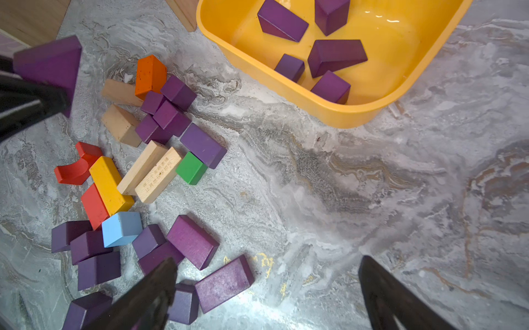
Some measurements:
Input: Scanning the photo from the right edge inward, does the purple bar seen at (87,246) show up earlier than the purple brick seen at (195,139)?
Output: no
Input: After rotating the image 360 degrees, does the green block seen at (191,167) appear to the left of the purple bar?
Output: no
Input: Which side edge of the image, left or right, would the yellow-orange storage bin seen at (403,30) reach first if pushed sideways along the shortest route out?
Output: right
